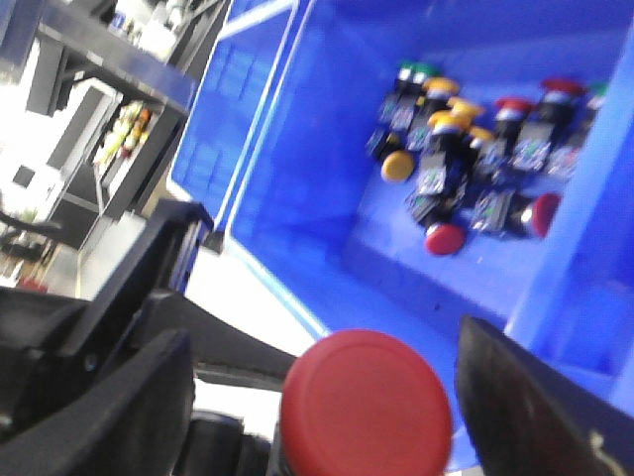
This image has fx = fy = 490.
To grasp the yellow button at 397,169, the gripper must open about 3.7 cm.
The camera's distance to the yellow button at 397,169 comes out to 56.4 cm.
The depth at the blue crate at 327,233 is 63.4 cm.
